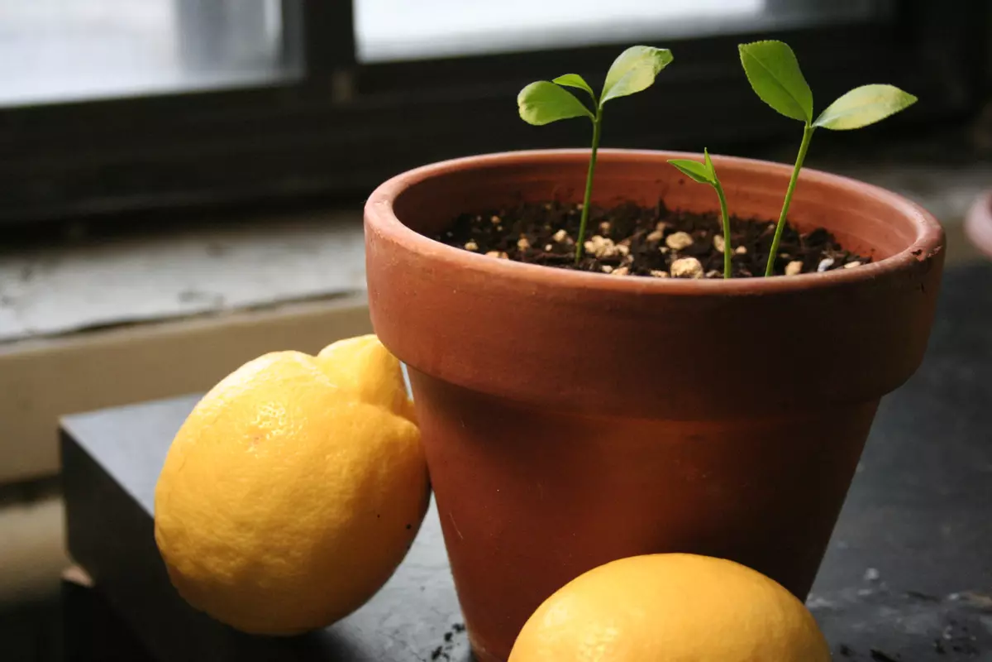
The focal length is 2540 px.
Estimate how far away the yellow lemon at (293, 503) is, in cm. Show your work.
Endpoints: (291, 351), (291, 635)
Actual span ≈ 6.7 cm
Span in pixels = 635 − 351 = 284 px
Distance from the camera = focal length × actual span / span in pixels = 2540 × 6.7 / 284 = 59.9 cm
